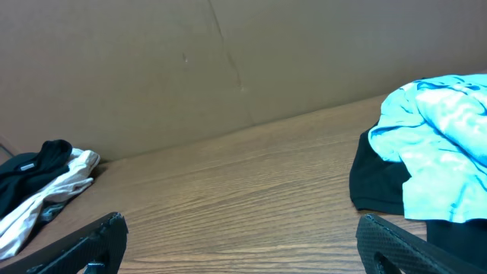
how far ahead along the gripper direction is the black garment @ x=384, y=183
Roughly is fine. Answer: 20 centimeters
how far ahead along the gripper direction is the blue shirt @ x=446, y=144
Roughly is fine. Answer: 22 centimeters
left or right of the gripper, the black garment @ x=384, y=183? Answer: Right
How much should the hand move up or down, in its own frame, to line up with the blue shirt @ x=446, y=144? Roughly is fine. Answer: 7 centimeters down
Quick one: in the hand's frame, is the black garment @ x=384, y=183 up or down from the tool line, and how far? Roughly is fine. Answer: 12 centimeters down
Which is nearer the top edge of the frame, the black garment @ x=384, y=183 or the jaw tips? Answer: The black garment @ x=384, y=183
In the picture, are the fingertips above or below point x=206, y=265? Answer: Above
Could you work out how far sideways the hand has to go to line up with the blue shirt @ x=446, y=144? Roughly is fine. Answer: 27 centimeters to the right
